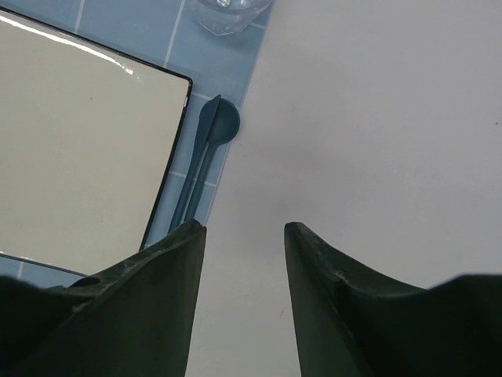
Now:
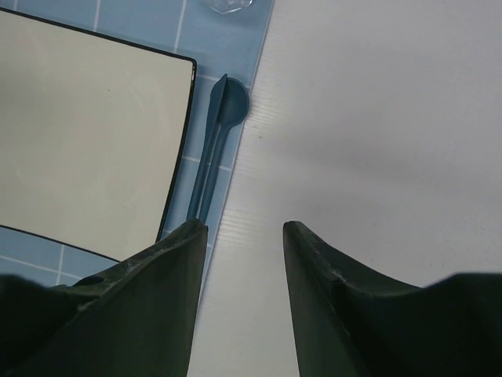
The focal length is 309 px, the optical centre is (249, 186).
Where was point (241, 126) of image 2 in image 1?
[229, 144]
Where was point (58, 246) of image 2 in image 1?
[16, 263]
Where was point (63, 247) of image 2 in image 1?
[21, 264]
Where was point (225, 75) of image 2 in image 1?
[218, 96]
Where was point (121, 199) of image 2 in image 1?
[100, 212]
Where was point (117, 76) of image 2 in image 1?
[102, 85]
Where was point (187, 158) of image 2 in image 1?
[174, 173]
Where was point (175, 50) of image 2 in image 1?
[165, 64]
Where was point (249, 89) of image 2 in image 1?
[239, 110]
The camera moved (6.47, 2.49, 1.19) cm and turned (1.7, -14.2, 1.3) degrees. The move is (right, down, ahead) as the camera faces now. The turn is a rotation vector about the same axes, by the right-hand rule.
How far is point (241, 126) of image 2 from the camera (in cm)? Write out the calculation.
Same point in image 1: (229, 144)
Lens distortion: small
With the camera's turn undone = (229, 144) rotated by (-1.7, 14.2, -1.3) degrees = (305, 152)
Disparity in x = 305 − 241 = 64 px
Pixels from centre = 305 − 249 = 56 px
Depth = (focal length × move right − pixels from centre × move ahead) / disparity = (309 × 6.47 − 56 × 1.19) / 64 = (1999.23 − 66.64) / 64 = 1932.59 / 64 = 30.2 cm
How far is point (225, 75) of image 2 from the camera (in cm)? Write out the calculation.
Same point in image 1: (218, 96)
Lens distortion: small
With the camera's turn undone = (218, 96) rotated by (-1.7, 14.2, -1.3) degrees = (293, 105)
Disparity in x = 293 − 225 = 68 px
Pixels from centre = 293 − 249 = 44 px
Depth = (focal length × move right − pixels from centre × move ahead) / disparity = (309 × 6.47 − 44 × 1.19) / 68 = (1999.23 − 52.36) / 68 = 1946.87 / 68 = 28.6 cm
